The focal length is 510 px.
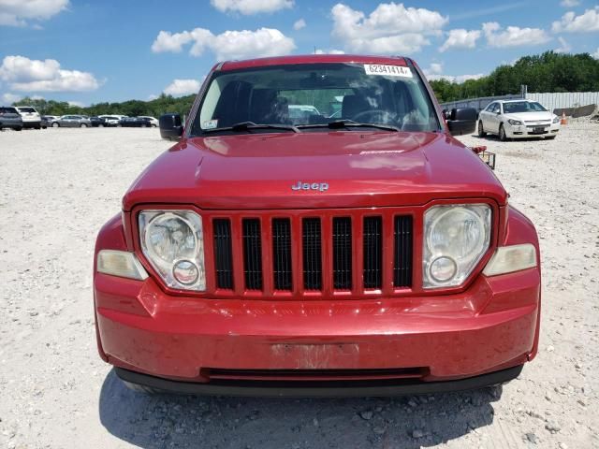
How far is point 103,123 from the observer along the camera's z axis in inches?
2584

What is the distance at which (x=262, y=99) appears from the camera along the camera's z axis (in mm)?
3533

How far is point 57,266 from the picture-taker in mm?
5078

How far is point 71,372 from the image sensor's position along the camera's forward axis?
121 inches

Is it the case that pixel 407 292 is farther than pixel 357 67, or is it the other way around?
pixel 357 67

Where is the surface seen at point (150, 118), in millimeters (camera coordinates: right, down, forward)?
(-18790, -13371, 63844)

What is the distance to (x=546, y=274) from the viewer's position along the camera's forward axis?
4465 millimetres

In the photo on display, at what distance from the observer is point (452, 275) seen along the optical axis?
2.12 metres

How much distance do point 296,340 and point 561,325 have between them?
2383 millimetres

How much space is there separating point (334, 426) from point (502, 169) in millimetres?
9604

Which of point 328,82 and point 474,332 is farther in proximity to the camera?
point 328,82

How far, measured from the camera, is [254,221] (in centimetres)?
208

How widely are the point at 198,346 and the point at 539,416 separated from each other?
1751mm

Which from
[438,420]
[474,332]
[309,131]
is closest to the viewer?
[474,332]

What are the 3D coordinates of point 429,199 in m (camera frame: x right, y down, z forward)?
(0.52, -0.10, 2.04)

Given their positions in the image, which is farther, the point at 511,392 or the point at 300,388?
the point at 511,392

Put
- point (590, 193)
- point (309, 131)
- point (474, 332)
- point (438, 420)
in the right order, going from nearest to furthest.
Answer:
1. point (474, 332)
2. point (438, 420)
3. point (309, 131)
4. point (590, 193)

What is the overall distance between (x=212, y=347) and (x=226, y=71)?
8.09ft

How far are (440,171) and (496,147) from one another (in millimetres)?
15297

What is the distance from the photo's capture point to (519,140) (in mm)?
18250

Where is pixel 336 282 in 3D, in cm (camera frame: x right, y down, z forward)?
(15, 24, 211)

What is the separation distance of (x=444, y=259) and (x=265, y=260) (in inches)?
29.3

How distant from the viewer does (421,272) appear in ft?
6.87
